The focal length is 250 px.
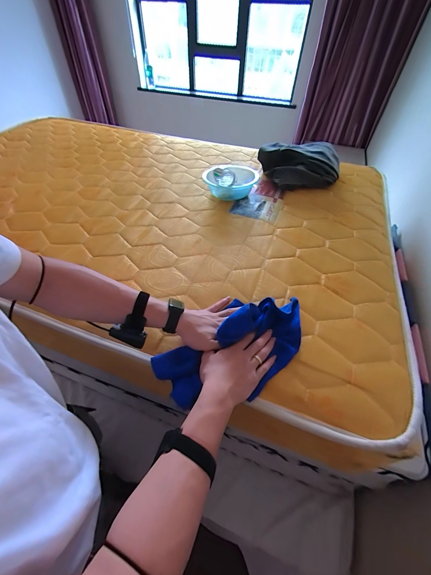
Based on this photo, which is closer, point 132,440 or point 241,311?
point 241,311

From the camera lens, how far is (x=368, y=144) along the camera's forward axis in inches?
85.95

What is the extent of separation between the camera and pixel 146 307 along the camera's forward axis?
0.461 m

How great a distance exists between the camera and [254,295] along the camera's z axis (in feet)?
1.984

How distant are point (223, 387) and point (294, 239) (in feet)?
1.639

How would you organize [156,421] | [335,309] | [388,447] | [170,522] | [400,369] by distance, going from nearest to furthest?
1. [170,522]
2. [388,447]
3. [400,369]
4. [335,309]
5. [156,421]

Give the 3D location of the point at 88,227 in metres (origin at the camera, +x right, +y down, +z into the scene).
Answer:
(-0.410, -0.194, 0.794)

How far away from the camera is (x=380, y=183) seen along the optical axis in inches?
38.62

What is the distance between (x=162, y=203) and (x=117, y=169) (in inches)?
13.76

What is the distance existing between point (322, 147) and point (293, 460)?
43.34 inches

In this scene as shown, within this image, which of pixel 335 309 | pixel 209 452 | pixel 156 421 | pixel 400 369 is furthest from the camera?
pixel 156 421

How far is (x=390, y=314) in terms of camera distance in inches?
22.09

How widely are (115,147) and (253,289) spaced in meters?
1.154

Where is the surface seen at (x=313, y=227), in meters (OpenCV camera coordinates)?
(0.311, -0.191, 0.780)

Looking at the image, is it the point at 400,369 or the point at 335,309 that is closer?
the point at 400,369

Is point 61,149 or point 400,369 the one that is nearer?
point 400,369

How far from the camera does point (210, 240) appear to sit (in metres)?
0.746

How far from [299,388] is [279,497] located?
0.641 m

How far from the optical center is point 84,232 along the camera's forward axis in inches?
30.48

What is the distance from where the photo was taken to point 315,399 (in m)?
0.453

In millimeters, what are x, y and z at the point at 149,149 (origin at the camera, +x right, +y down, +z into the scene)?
(-334, -704, 1247)

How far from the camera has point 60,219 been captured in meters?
0.815

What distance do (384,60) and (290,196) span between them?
167.6 cm
